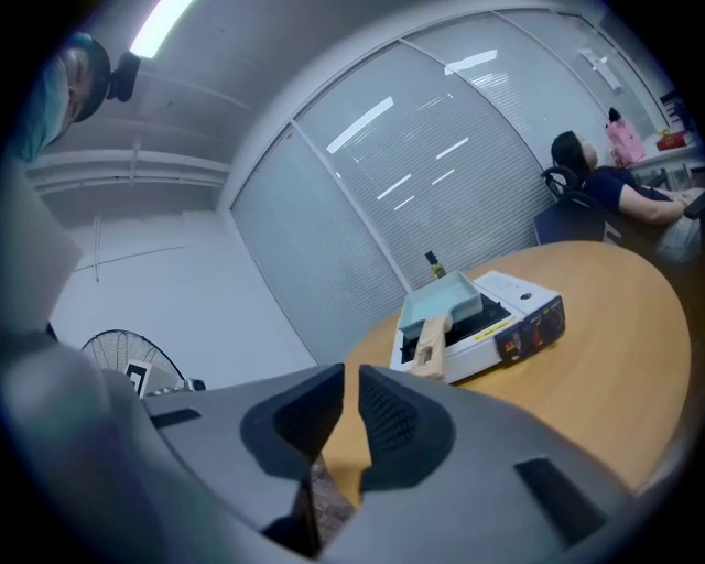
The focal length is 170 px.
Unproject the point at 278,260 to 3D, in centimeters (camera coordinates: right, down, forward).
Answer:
(-64.1, -17.1, 133.4)

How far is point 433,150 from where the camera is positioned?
73.4 centimetres

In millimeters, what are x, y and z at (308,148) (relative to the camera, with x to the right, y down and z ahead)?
(-323, -960, 996)

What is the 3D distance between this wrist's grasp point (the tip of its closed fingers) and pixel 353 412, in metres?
0.339

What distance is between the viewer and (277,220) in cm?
124.5

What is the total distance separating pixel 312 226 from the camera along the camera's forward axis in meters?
1.141

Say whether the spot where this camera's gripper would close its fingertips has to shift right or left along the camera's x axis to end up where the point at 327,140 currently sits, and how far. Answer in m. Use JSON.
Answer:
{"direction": "left", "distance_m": 0.170}

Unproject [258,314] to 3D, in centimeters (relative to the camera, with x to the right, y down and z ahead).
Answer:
(-84.2, 29.9, 133.7)

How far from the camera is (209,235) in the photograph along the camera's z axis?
1.348 m

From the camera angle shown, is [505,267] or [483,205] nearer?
[505,267]

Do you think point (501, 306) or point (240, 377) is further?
point (240, 377)

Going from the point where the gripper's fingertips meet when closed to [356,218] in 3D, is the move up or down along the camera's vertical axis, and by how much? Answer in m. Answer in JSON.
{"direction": "up", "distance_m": 0.446}

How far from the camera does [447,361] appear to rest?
0.766ft

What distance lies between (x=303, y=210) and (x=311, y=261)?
1.244 ft

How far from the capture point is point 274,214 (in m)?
1.238

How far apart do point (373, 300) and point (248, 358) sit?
107.7 centimetres

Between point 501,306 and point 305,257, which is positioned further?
point 305,257

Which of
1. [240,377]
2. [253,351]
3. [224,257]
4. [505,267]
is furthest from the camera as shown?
[224,257]

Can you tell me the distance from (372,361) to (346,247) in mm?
755

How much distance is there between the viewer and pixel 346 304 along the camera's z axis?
118.8 cm

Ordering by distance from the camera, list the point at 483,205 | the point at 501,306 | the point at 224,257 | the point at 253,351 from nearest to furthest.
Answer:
the point at 501,306 → the point at 483,205 → the point at 253,351 → the point at 224,257

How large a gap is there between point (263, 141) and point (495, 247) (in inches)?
75.06

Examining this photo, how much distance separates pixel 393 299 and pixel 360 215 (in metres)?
0.568

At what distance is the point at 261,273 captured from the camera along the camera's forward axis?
1455mm

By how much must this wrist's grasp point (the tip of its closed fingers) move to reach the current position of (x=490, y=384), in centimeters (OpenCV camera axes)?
(22.9, 11.7, 9.1)

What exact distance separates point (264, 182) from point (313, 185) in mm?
528

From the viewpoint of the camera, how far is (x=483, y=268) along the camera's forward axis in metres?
0.661
